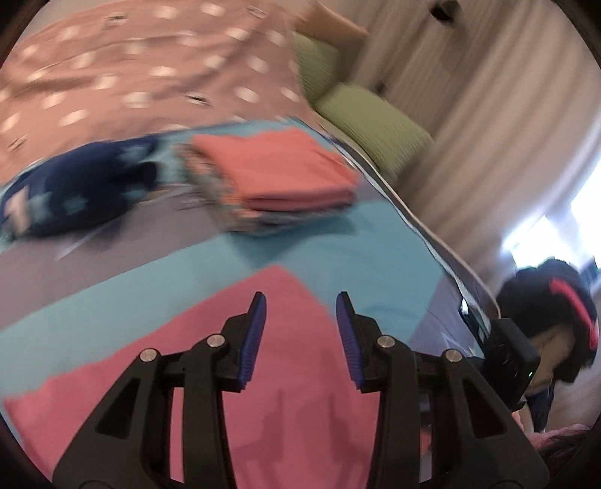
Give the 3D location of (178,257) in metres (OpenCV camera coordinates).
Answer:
(-0.141, 0.023, 0.238)

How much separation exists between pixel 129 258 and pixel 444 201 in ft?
4.23

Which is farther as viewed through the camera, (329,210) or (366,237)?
(366,237)

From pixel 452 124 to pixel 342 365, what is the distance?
117.5 cm

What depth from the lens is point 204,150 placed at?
0.985 feet

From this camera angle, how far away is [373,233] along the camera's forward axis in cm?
43.2

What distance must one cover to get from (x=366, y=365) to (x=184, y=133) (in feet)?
2.04

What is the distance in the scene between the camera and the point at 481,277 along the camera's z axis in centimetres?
98.2

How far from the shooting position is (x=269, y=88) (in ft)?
2.55

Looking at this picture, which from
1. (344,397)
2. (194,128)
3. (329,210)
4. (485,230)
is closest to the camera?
(344,397)

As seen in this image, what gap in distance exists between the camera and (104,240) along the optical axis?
209 millimetres

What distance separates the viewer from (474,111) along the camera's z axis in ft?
2.42

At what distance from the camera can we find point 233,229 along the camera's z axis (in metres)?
0.29

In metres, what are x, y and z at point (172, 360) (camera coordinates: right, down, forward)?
(-0.048, 0.046, 0.067)

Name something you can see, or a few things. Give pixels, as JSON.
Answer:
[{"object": "curtains", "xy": [488, 113]}]

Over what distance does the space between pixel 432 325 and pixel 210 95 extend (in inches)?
33.64

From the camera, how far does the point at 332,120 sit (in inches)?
40.80
